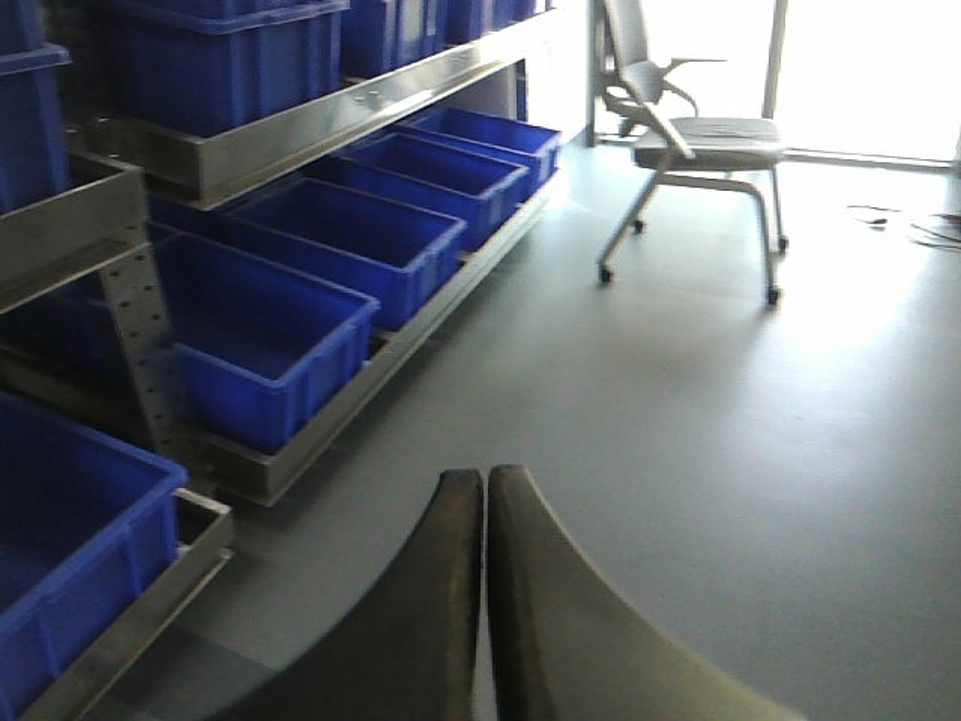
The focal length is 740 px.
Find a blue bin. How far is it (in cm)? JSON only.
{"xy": [385, 248], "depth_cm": 199.5}
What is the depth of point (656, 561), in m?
1.377
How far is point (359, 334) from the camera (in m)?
1.474
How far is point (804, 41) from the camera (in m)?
3.500
